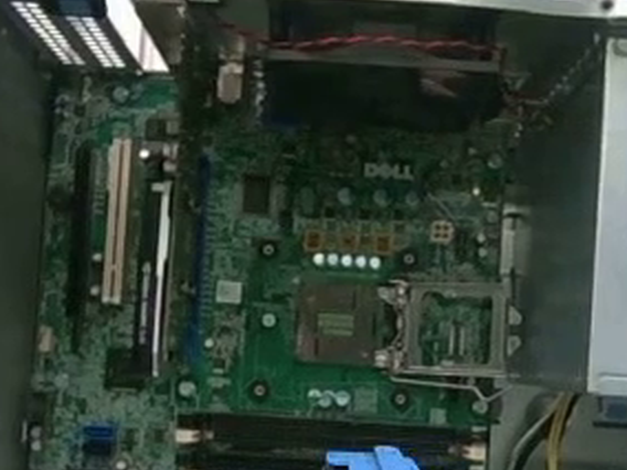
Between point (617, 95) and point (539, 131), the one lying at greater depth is point (539, 131).
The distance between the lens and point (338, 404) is 457 millimetres.
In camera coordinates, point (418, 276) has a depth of 466 millimetres.
